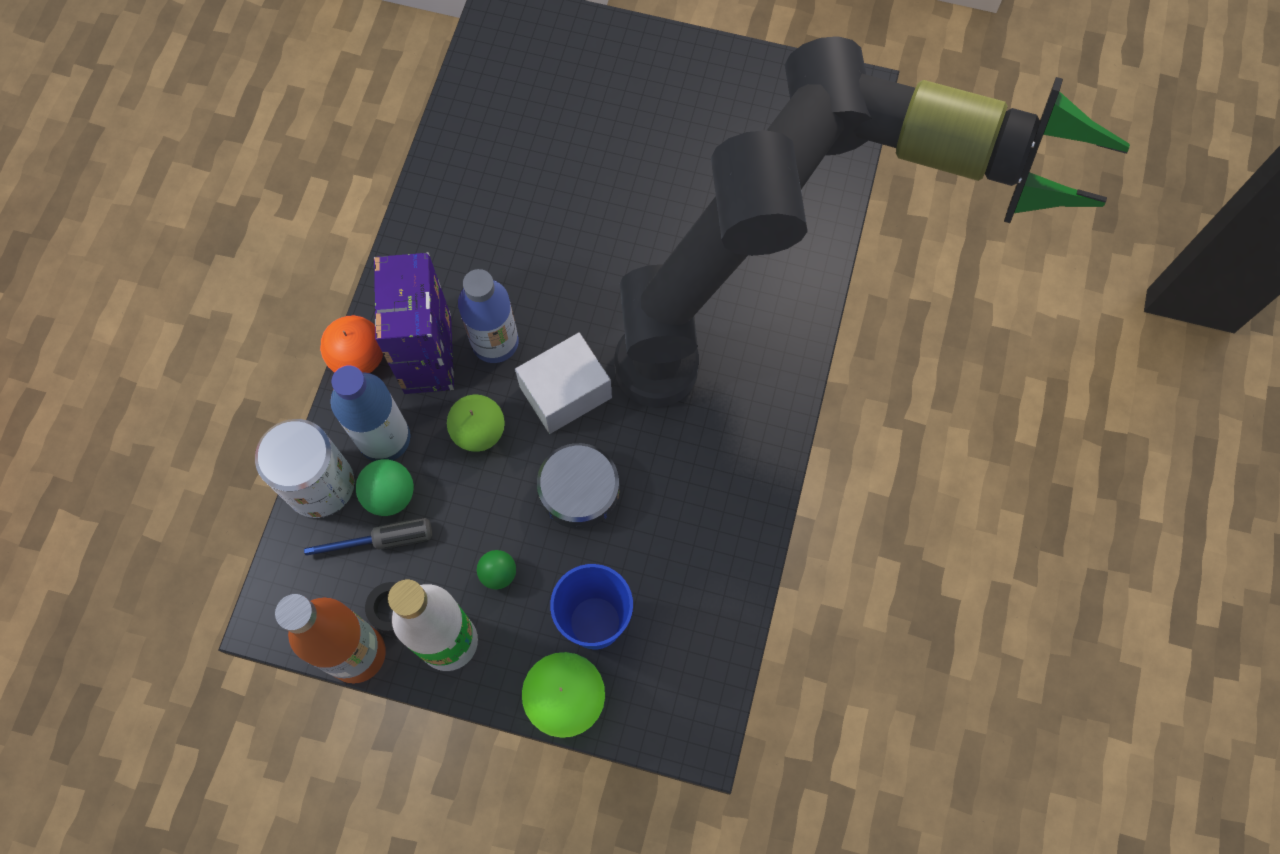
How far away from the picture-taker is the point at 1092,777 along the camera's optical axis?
193.8 centimetres

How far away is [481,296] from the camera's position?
117.6 centimetres

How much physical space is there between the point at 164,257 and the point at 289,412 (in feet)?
1.336

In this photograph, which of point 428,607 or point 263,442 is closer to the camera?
point 428,607

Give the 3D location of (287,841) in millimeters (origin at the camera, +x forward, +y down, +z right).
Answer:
(1905, 662, -563)

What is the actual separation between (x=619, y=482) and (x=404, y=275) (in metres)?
0.309

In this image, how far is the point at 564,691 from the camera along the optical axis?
1.120 meters

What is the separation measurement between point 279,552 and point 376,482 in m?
0.136

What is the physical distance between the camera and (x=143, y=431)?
2131 mm

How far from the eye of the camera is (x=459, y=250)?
1354 millimetres

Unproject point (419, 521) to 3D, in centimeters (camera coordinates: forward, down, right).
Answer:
(122.6, 9.7, -22.7)

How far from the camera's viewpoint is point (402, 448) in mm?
1264

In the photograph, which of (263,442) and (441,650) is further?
(263,442)

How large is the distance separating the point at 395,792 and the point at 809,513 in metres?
0.834

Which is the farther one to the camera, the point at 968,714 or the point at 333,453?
the point at 968,714

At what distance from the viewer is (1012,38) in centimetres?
240.6

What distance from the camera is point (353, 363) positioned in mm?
1256
